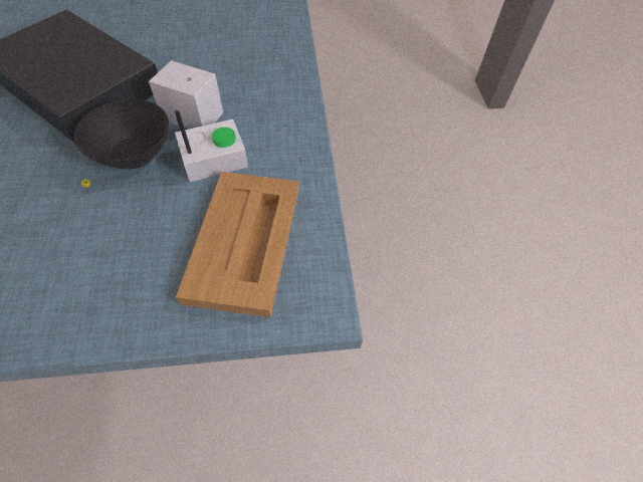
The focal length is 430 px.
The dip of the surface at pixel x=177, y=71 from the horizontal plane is 0°.
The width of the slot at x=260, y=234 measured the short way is 0.9 in.
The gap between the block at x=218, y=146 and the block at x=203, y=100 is 0.9 in.
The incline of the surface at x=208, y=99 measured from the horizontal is 90°.
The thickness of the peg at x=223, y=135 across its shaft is 1.2 in.
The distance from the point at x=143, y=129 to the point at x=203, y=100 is 4.0 in.
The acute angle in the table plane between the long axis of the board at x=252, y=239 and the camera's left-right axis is 82°.
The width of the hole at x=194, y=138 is 1.3 in.
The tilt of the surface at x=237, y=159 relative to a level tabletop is 90°.
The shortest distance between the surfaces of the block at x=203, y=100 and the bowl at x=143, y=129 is 0.6 in.
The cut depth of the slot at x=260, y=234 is 0.7 in.
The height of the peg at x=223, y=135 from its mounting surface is 0.3 in.
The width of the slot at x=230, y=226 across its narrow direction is 0.9 in.
